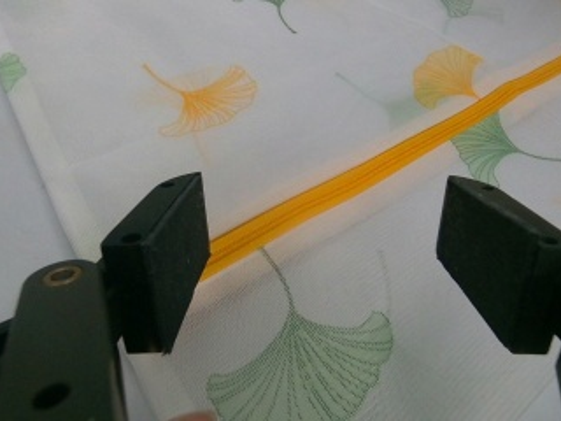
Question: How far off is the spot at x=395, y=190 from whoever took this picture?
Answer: 157 mm

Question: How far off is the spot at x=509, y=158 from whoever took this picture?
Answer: 169 mm

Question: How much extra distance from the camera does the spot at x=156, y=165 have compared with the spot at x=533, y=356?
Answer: 41 mm

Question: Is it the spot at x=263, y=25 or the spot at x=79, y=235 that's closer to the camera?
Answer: the spot at x=79, y=235

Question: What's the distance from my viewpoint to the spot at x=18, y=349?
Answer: 56 mm

